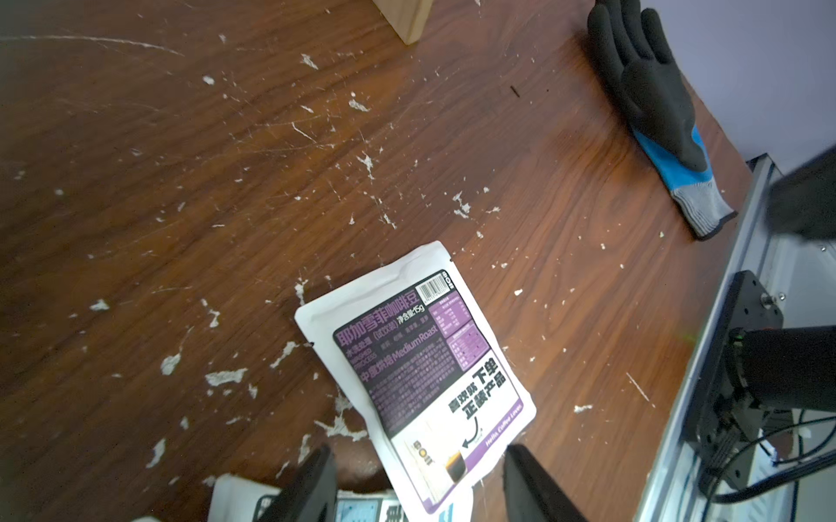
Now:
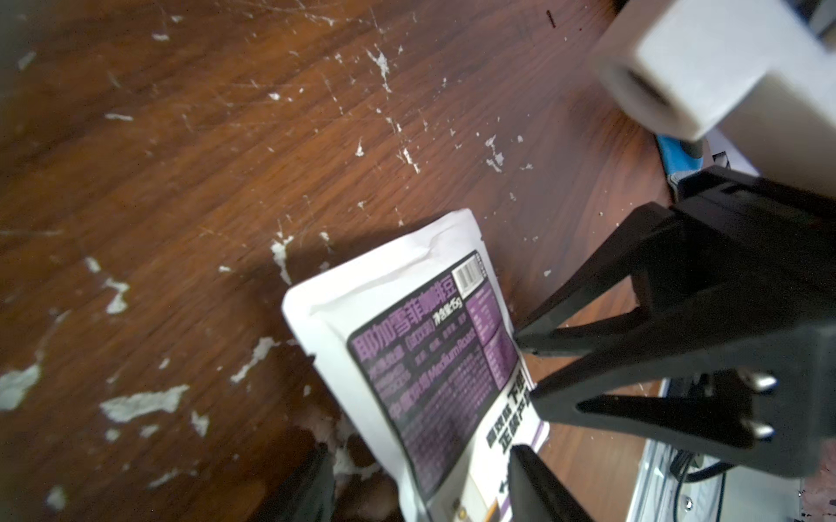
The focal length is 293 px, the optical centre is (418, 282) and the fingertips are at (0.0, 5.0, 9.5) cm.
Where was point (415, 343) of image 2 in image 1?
[381, 336]
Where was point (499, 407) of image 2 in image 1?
[463, 384]
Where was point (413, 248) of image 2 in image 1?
[385, 275]
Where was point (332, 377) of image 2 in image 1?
[325, 357]
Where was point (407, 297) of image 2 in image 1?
[376, 307]
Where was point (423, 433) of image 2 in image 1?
[386, 393]
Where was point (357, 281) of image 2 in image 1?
[341, 299]
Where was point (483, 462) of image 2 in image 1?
[445, 421]
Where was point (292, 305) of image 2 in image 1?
[300, 316]
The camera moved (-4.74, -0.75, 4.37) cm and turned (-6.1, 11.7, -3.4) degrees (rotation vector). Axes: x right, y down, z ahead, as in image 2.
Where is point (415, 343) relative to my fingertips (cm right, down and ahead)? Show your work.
Same point in image 1: (381, 336)
Lens distortion: small
With the camera's turn undone = (381, 336) rotated by (6.1, -11.7, 3.4) degrees = (316, 302)
Disparity in x = 316 - 415 = -99 px
Pixels from centre = 316 - 418 = -102 px
Depth = (focal length × move right - pixels from centre × move ahead) / disparity = (293 × (-4.74) - (-102) × 4.37) / (-99) = (-1388.82 - (-445.74)) / (-99) = -943.08 / (-99) = 9.5 cm
Right of the camera ≈ -0.1 cm
Down from the camera ≈ 1.8 cm
From the fingertips = (right, down, depth) - fingertips = (-0.1, 1.8, 9.5) - (0.0, 5.0, 9.5) = (-0.1, -3.2, 0.0) cm
Between the fingers? no
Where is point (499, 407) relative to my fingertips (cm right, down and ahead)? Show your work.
Same point in image 1: (463, 384)
Lens distortion: small
With the camera's turn undone = (463, 384) rotated by (6.1, -11.7, 3.4) degrees = (397, 350)
Disparity in x = 397 - 499 = -102 px
Pixels from centre = 397 - 418 = -21 px
Depth = (focal length × move right - pixels from centre × move ahead) / disparity = (293 × (-4.74) - (-21) × 4.37) / (-102) = (-1388.82 - (-91.77)) / (-102) = -1297.05 / (-102) = 12.7 cm
Right of the camera ≈ 3.5 cm
Down from the camera ≈ 5.0 cm
From the fingertips = (right, down, depth) - fingertips = (3.5, 5.0, 12.7) - (0.0, 5.0, 9.5) = (3.5, 0.0, 3.2) cm
Between the fingers? no
